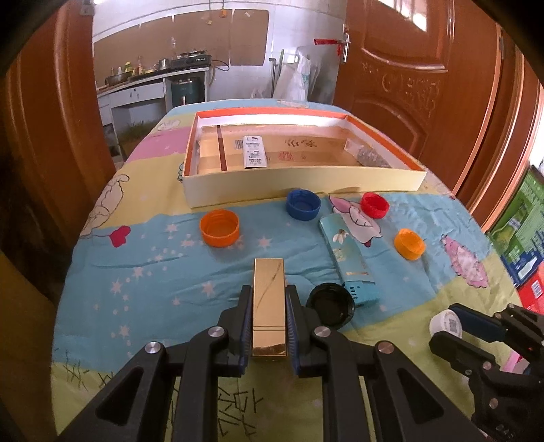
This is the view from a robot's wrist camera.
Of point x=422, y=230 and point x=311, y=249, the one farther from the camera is point x=422, y=230.
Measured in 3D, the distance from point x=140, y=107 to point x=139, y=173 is 190 centimetres.
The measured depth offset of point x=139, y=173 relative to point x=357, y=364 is 15 centimetres.
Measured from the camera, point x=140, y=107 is 136 centimetres away.
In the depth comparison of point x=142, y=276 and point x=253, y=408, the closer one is point x=253, y=408.
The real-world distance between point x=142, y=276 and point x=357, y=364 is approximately 14 centimetres.
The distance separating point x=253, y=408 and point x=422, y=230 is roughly 23 centimetres.
